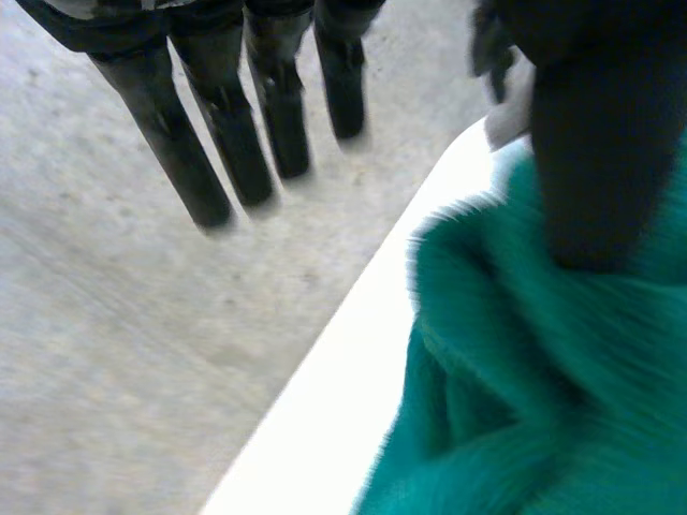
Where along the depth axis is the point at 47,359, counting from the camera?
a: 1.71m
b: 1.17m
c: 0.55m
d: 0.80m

c

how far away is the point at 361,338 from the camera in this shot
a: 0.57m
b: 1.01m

a

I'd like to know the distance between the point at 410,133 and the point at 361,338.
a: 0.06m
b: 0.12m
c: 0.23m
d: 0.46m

d

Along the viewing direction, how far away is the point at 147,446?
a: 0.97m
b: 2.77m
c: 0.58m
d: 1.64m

c

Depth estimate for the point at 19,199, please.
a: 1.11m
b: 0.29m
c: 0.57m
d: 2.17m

c

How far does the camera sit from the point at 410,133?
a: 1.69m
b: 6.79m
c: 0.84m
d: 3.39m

c

